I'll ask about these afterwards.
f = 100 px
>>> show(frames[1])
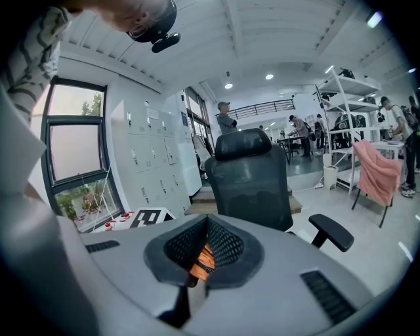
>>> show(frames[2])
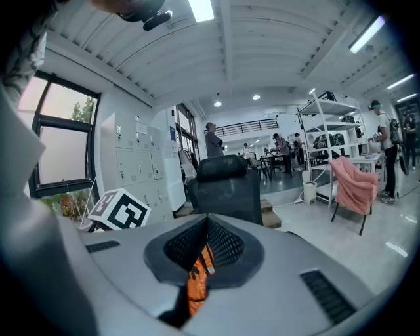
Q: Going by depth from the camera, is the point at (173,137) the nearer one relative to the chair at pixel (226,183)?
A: No.
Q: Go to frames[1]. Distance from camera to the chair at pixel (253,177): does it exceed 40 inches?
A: No.
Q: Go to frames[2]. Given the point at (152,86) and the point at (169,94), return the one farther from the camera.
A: The point at (169,94).
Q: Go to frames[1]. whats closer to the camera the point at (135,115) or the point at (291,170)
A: The point at (135,115).
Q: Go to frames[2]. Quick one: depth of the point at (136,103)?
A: 63.2 inches.
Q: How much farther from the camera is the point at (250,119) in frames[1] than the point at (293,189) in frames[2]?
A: 114.1 inches.
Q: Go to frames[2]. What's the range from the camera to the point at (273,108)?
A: 175.9 inches.
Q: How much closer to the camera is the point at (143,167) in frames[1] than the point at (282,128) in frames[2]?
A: 131.1 inches.
